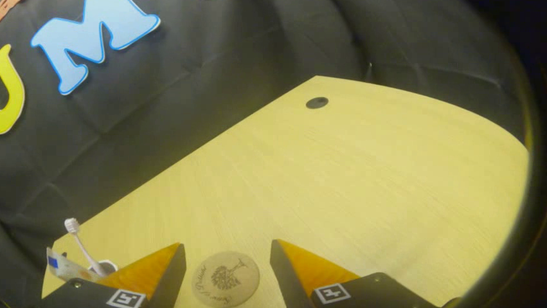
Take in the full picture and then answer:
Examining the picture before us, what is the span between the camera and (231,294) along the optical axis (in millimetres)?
189

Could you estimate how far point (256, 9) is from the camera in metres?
0.464

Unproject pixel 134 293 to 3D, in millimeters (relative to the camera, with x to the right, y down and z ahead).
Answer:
(-55, 71, 54)

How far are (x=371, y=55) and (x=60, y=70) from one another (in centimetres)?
96.0

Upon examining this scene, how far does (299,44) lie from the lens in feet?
1.853

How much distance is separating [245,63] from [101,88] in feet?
1.333

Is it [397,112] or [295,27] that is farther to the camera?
[295,27]

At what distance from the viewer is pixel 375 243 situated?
19.9 cm

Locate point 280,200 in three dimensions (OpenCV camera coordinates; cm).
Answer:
(1.3, 7.8, 30.2)

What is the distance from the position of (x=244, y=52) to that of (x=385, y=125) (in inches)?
16.40

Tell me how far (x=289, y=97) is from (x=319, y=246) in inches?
18.60

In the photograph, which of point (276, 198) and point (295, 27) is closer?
point (276, 198)

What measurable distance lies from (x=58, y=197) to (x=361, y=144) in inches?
34.71

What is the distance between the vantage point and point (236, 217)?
300 mm

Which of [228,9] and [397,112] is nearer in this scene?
[397,112]

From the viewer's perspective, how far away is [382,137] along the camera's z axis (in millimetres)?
328

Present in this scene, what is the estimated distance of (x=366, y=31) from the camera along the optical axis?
50.7 cm

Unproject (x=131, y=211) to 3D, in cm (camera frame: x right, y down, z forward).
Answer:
(-32.8, 16.1, 38.6)

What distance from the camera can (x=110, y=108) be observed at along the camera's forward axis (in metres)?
0.405

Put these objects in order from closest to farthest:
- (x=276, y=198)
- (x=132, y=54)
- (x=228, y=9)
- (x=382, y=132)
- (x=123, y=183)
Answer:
1. (x=276, y=198)
2. (x=382, y=132)
3. (x=132, y=54)
4. (x=228, y=9)
5. (x=123, y=183)

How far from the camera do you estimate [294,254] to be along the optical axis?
0.399 feet

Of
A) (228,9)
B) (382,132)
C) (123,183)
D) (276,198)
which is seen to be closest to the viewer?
(276,198)

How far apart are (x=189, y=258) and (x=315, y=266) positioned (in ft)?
0.752
